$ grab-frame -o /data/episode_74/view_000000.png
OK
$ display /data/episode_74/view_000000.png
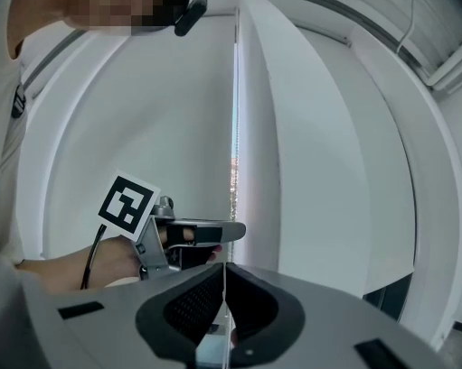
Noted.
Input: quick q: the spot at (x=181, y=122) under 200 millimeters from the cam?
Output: no
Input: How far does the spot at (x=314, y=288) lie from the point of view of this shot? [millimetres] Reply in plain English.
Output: That's 57 millimeters.
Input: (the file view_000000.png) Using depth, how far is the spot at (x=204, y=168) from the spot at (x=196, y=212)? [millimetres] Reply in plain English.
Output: 100 millimeters or so.
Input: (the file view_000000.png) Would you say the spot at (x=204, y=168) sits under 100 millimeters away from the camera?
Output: no
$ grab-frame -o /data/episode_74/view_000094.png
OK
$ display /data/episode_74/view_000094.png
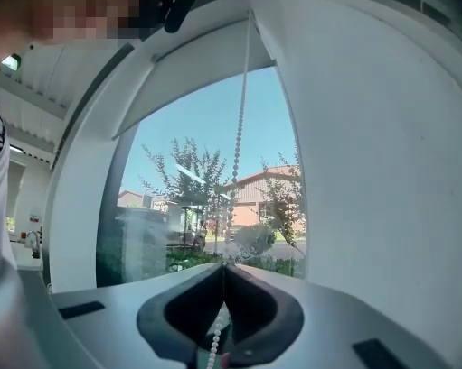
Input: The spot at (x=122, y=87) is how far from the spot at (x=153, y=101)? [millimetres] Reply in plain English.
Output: That's roughly 372 millimeters.
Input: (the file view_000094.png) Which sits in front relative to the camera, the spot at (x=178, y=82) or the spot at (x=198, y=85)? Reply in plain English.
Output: Looks like the spot at (x=198, y=85).
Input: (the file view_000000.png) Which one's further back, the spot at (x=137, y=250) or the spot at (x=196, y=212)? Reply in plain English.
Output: The spot at (x=196, y=212) is farther.
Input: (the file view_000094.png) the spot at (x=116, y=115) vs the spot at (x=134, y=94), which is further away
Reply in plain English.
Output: I think the spot at (x=134, y=94).
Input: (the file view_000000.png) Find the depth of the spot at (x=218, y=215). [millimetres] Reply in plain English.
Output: Its depth is about 277 millimeters.
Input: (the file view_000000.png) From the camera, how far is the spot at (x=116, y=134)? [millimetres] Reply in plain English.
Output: Its depth is about 320 millimeters.
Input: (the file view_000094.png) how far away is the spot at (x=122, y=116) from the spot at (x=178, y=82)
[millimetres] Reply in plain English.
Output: They're about 391 millimeters apart.
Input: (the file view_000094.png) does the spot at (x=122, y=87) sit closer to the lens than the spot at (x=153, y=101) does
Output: no
